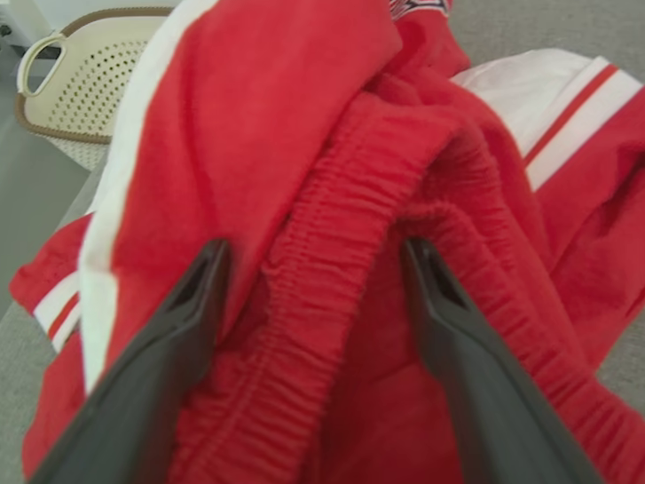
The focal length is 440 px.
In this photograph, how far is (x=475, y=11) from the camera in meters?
0.221

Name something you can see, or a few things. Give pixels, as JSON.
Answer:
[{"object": "cream perforated basket", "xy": [85, 90]}, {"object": "garment", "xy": [293, 95]}]

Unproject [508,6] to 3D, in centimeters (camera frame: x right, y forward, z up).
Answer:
(9.8, 21.9, 12.3)

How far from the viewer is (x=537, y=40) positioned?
20.0cm

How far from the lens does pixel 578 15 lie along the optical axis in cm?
20.7

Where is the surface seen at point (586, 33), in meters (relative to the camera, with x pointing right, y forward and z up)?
(0.125, 0.198, 0.098)

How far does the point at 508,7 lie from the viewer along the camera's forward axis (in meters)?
0.219

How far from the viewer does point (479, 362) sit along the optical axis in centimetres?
7.5

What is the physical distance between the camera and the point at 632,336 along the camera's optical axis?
0.435 feet

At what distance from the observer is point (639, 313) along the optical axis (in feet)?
0.443

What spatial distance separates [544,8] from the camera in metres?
0.214
